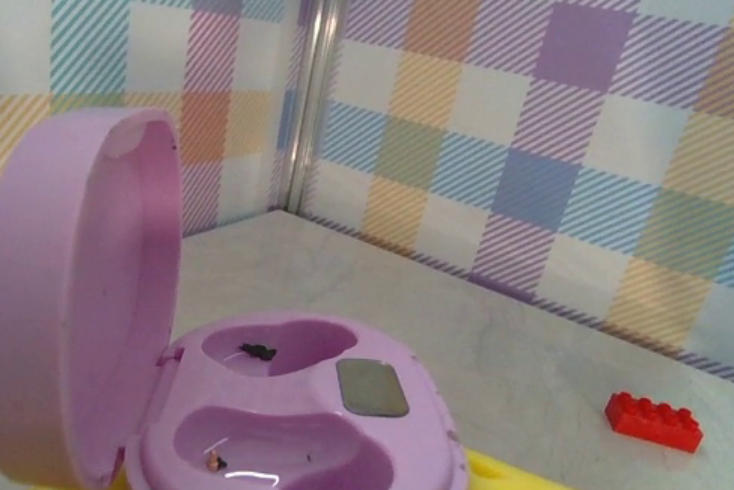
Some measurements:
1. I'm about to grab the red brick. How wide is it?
Around 0.036 m.
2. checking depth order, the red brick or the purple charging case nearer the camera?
The purple charging case.
